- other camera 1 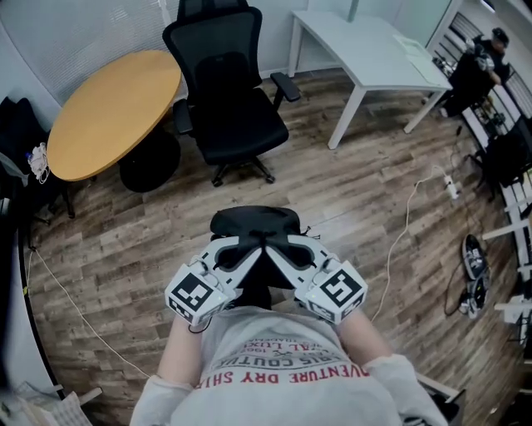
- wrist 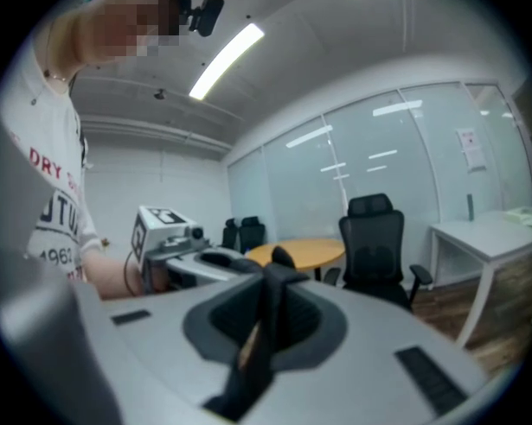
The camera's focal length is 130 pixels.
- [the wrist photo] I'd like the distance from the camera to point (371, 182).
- 1.14 metres
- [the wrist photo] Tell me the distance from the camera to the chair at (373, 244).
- 0.81 metres
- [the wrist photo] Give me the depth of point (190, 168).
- 2.29 metres
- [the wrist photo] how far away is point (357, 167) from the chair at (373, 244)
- 0.86 metres
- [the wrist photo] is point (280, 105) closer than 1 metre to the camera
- no
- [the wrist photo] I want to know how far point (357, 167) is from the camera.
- 1.23 metres
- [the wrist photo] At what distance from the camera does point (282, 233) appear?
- 1.90 metres
